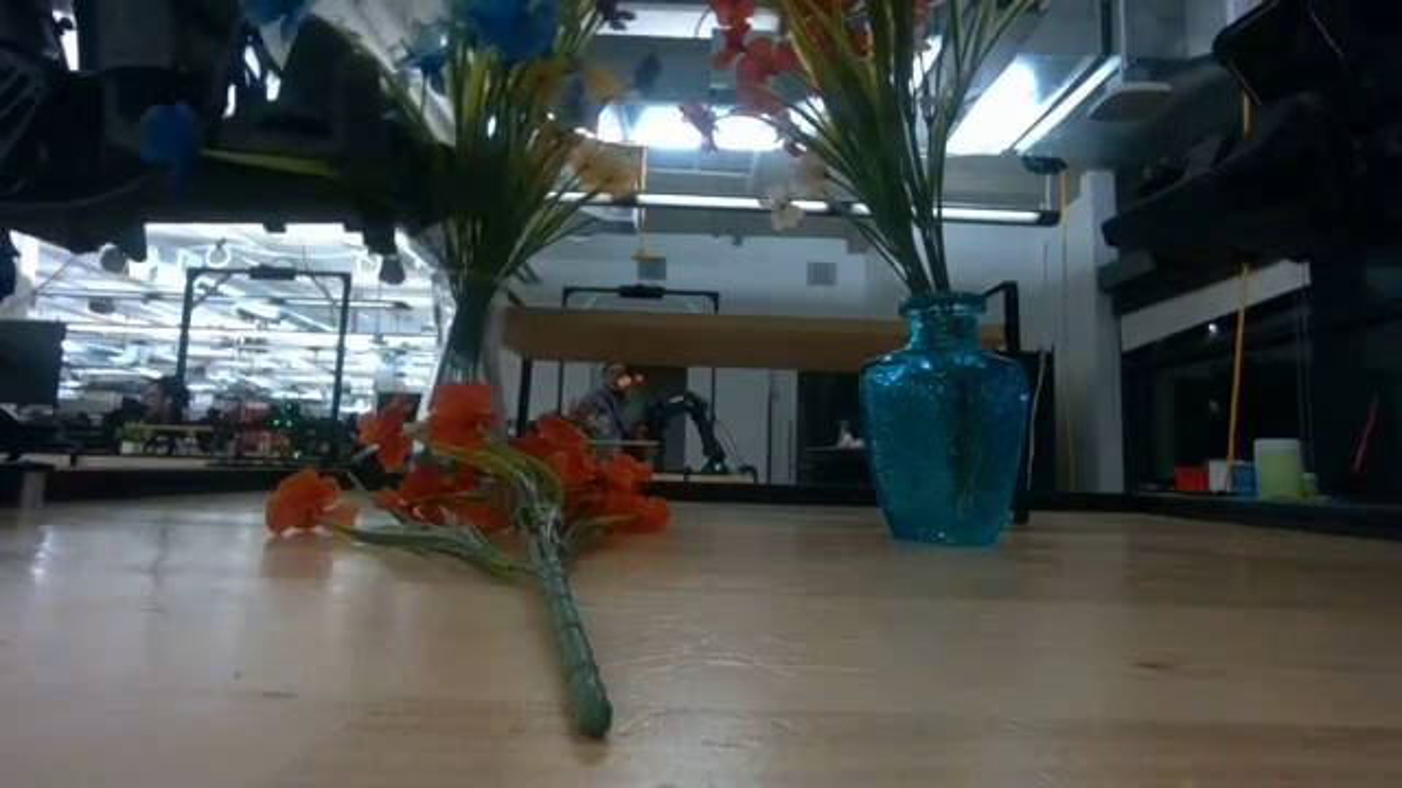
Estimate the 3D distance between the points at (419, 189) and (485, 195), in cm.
4.0
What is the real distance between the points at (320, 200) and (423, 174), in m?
0.057
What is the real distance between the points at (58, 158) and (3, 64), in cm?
6.3
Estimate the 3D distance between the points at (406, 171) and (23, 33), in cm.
21.0
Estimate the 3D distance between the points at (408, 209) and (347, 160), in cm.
6.5
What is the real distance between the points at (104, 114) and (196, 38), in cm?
6.5
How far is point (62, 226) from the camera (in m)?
0.378
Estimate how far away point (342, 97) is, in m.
0.332
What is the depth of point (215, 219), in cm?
39.0
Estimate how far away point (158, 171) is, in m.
0.361
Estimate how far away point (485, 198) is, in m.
0.440
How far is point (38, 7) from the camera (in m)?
0.397
